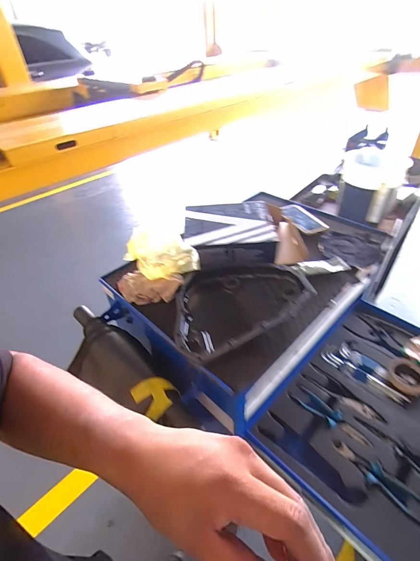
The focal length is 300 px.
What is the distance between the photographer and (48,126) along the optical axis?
138.9cm

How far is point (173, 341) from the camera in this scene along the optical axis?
60.6cm

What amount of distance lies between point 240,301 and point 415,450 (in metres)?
0.49

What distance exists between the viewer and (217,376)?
545 mm

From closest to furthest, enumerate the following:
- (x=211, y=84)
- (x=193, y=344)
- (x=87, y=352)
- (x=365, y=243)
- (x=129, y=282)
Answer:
(x=193, y=344) < (x=87, y=352) < (x=129, y=282) < (x=365, y=243) < (x=211, y=84)

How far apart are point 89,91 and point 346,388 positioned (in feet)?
8.58

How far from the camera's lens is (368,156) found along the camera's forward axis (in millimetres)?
1038

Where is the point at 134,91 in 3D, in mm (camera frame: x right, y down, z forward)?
(-473, -1190, 1893)

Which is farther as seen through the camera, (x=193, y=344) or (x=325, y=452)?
(x=325, y=452)

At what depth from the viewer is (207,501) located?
0.595ft

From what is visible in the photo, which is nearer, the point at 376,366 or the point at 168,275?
the point at 168,275

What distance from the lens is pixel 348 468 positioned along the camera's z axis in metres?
0.63

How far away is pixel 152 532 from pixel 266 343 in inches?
41.06

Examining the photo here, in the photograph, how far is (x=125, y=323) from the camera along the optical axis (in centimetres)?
75.2

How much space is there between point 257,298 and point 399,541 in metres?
0.51

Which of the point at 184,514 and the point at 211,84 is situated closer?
the point at 184,514

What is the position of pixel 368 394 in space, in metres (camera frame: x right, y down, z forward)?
(0.396, 0.285, 0.752)

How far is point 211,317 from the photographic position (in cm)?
72.2

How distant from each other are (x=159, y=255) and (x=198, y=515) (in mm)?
628

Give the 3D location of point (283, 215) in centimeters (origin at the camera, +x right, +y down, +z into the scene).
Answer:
(22.3, -19.5, 90.8)

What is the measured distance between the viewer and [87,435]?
25.4cm

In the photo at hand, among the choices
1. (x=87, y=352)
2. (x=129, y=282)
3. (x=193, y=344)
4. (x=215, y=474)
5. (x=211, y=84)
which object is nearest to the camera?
(x=215, y=474)

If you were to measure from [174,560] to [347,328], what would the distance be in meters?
1.00
